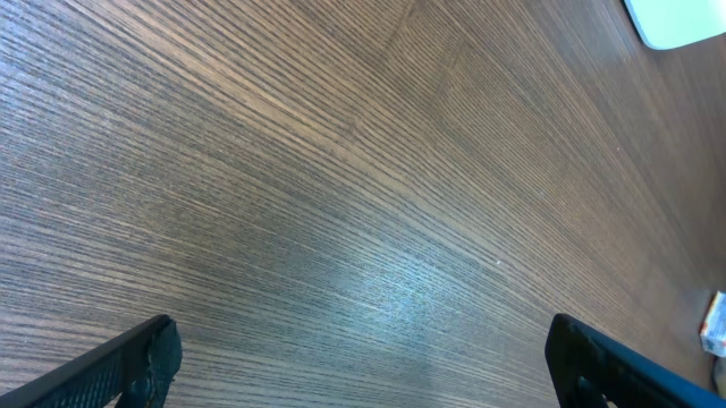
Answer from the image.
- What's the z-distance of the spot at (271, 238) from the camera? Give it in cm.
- Approximately 15.0 centimeters.
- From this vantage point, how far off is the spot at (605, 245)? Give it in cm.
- The spot at (605, 245) sits about 31.4 centimeters away.
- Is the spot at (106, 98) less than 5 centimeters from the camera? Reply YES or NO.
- NO
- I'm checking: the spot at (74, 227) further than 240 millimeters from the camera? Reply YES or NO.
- NO
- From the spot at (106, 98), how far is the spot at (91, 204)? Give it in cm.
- That's roughly 3.4 centimeters.
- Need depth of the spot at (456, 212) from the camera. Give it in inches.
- 8.2 inches or so.
